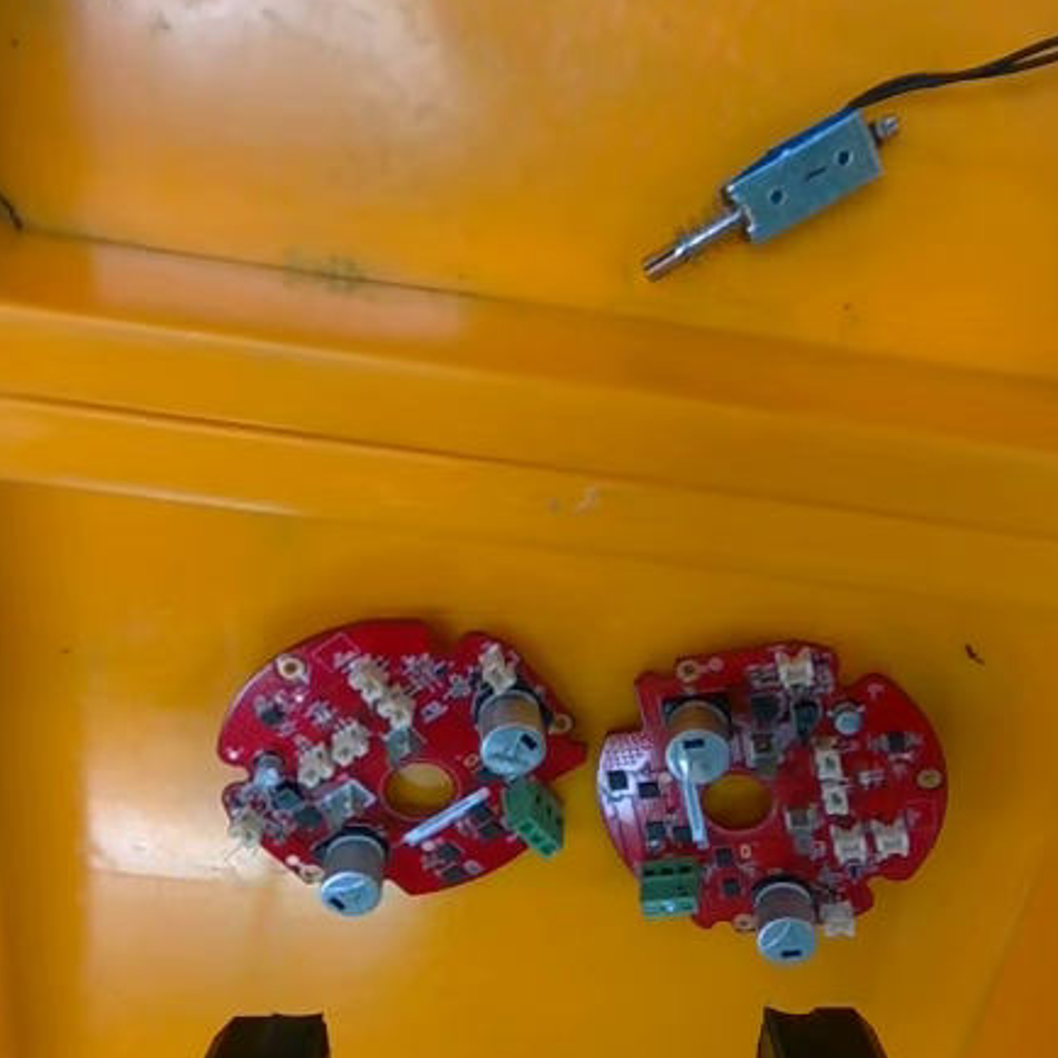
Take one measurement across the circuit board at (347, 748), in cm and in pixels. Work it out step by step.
Actual size ≈ 8.8 cm
Edge pixels: (219, 733), (558, 775)
Size in the image = √((558 - 219)² + (775 - 733)²) = 342 px
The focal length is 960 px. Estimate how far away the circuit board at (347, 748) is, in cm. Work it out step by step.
Distance = focal length · actual size / size in the image = 960 · 8.8 / 342 = 24.7 cm
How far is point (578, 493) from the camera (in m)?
0.17
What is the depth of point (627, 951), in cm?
28.9
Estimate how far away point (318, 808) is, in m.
0.26
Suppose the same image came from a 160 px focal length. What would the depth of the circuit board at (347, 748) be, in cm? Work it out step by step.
Distance = focal length · actual size / size in the image = 160 · 8.8 / 342 = 4.1 cm
